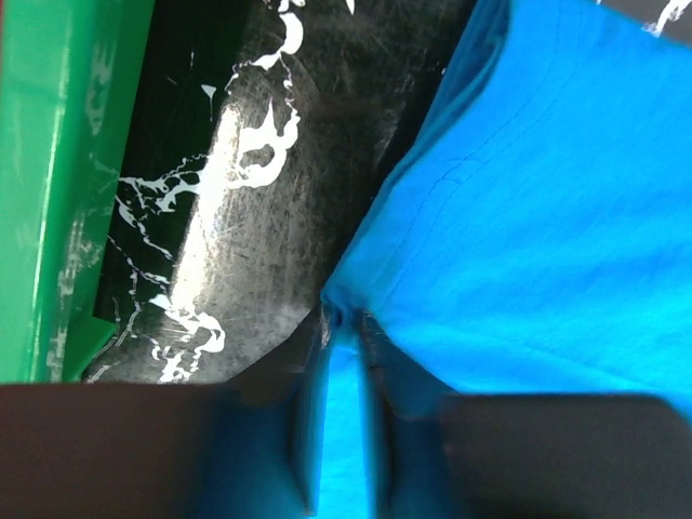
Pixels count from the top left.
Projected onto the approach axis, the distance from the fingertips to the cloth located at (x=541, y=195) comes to 2.4 cm.
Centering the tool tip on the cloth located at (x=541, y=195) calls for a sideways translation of 6.5 cm right.
